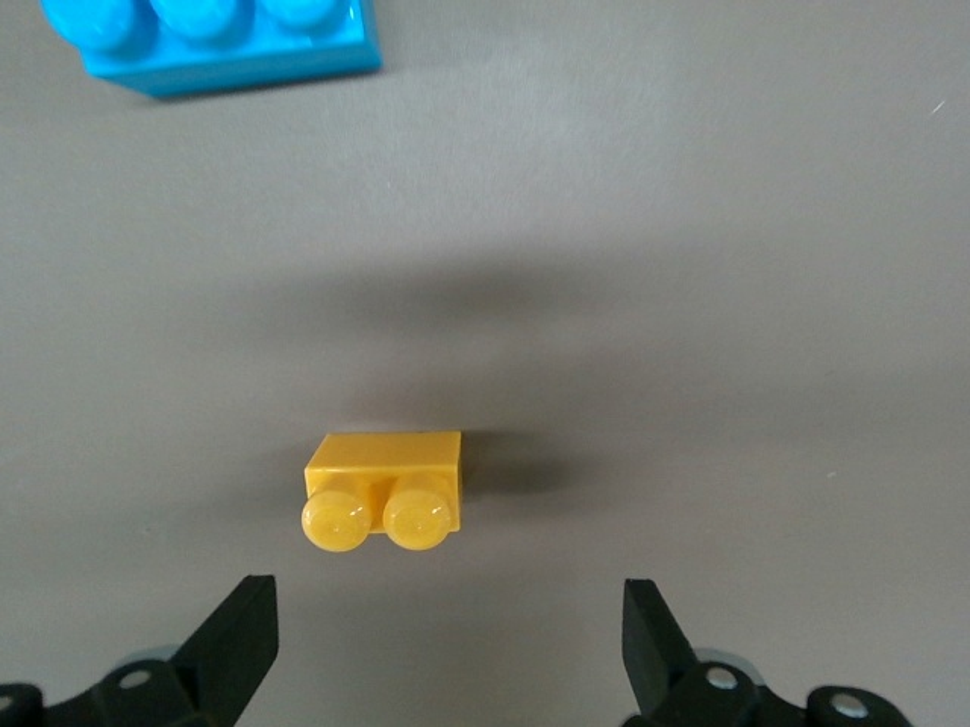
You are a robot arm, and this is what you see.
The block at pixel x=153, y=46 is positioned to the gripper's left.
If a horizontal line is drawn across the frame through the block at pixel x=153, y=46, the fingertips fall below it.
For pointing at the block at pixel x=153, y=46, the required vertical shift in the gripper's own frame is up.
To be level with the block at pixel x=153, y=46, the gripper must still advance 4.0 centimetres.
